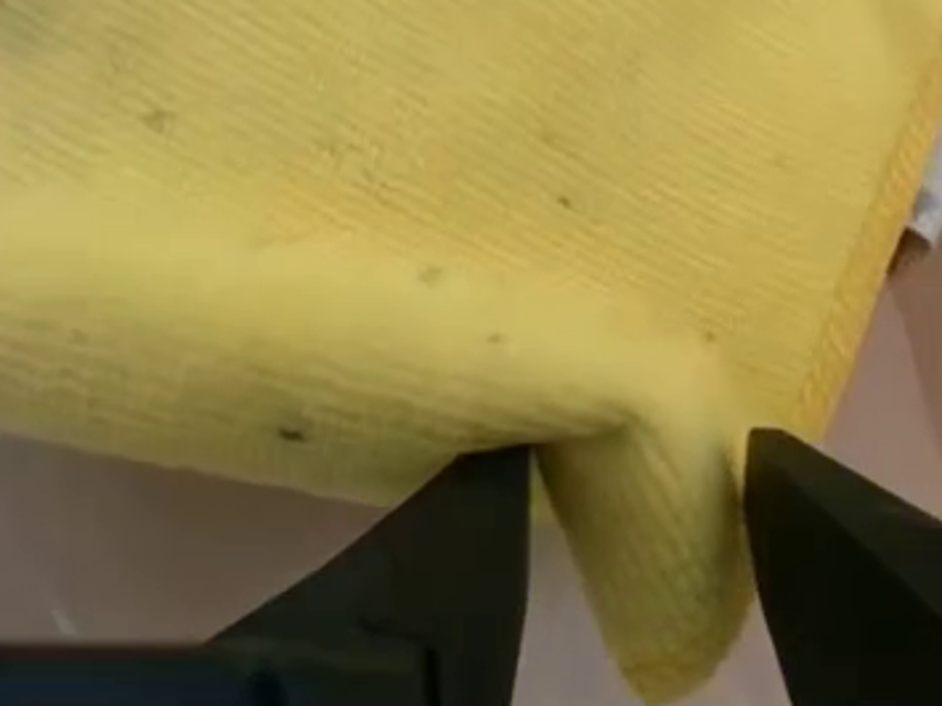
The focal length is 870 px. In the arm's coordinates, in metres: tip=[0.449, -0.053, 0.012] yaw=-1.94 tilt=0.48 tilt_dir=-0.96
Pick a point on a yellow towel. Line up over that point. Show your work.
Yellow towel: at (643, 447)
Where the gripper would land: (642, 474)
Offset right in the image: about -0.004 m
Offset up in the image: about 0.004 m
Image right, in the arm's axes = (cos(yaw), sin(yaw)) = (cos(-1.94), sin(-1.94)) = (-0.361, -0.933)
Image up, in the arm's axes = (-sin(yaw), cos(yaw)) = (0.933, -0.361)
Move = offset right * image right + offset up * image up = -0.004 * (-0.361, -0.933) + 0.004 * (0.933, -0.361) = (0.005, 0.002) m
Goal = tip + move = (0.449, -0.053) + (0.005, 0.002) = (0.454, -0.051) m
Length of the move = sqrt(0.005^2 + 0.002^2) = 0.005 m
Lined up before moving (within 0.02 m)? 0.005 < 0.02, so yes
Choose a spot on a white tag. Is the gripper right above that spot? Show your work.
White tag: at (940, 181)
Where the gripper would land: (642, 474)
Offset right in the image: about 0.057 m
Offset up in the image: about 0.044 m
Image right, in the arm's axes = (cos(yaw), sin(yaw)) = (cos(-1.94), sin(-1.94)) = (-0.361, -0.933)
Image up, in the arm's axes = (-sin(yaw), cos(yaw)) = (0.933, -0.361)
Move = offset right * image right + offset up * image up = 0.057 * (-0.361, -0.933) + 0.044 * (0.933, -0.361) = (0.020, -0.069) m
Goal = tip + move = (0.449, -0.053) + (0.020, -0.069) = (0.469, -0.122) m
Length of the move = sqrt(0.020^2 + (-0.069)^2) = 0.072 m
Lined up (within 0.02 m)? 0.072 >= 0.02, so no
